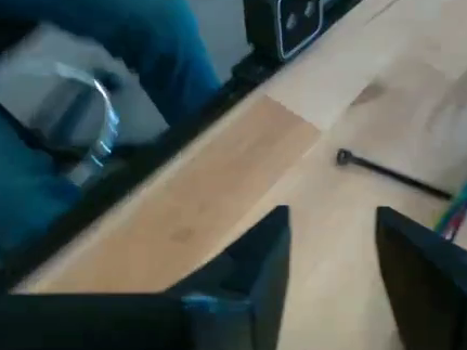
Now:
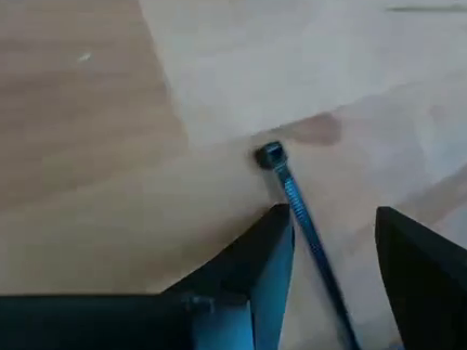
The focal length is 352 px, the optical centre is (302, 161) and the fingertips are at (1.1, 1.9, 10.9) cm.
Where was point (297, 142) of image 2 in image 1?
[362, 104]
